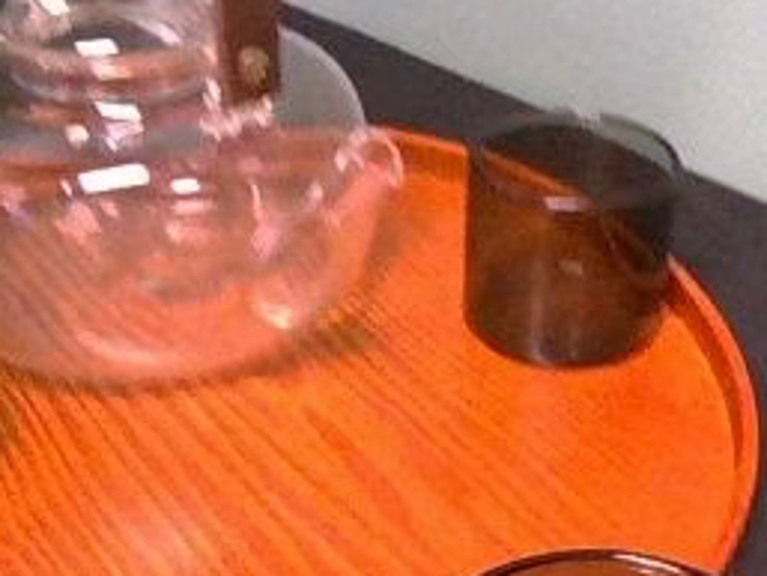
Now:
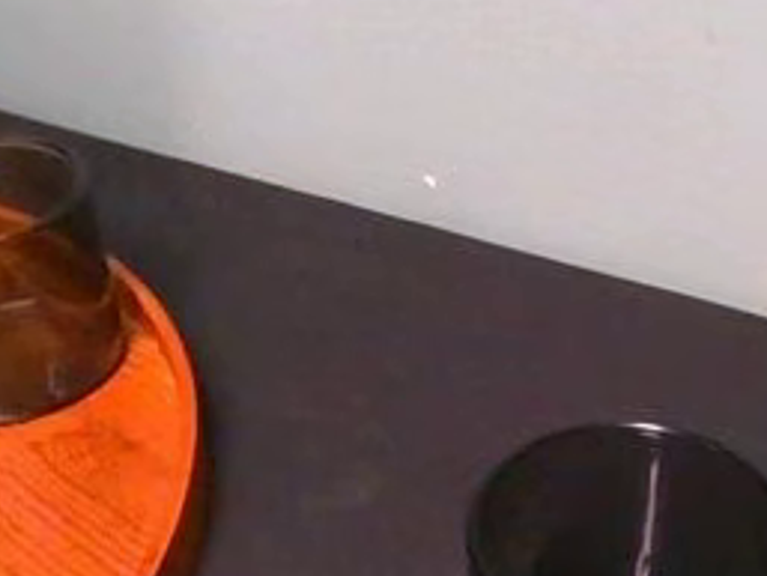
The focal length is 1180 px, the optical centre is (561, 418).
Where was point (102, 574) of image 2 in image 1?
[668, 519]
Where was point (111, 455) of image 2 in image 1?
[661, 413]
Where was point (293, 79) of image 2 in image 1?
out of view
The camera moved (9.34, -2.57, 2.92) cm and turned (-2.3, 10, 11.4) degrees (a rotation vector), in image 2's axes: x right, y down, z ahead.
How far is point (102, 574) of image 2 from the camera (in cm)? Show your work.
Same point in image 1: (668, 519)
Lens distortion: small
With the camera's turn undone = (668, 519) rotated by (2.3, -10, -11.4) degrees = (476, 469)
Shift in x = 476 - 102 = 374 px
Pixels from centre = 476 - 561 = -85 px
Depth = (focal length · move right - pixels from centre · move ahead) / shift = (1180 · 9.34 - (-85) · 2.92) / 374 = (11021.2 - (-248.2)) / 374 = 11269.4 / 374 = 30.1 cm
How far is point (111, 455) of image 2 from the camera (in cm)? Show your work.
Same point in image 1: (661, 413)
Lens distortion: small
With the camera's turn undone = (661, 413) rotated by (2.3, -10, -11.4) degrees = (448, 367)
Shift in x = 448 - 111 = 337 px
Pixels from centre = 448 - 561 = -113 px
Depth = (focal length · move right - pixels from centre · move ahead) / shift = (1180 · 9.34 - (-113) · 2.92) / 337 = (11021.2 - (-329.96)) / 337 = 11351.16 / 337 = 33.7 cm
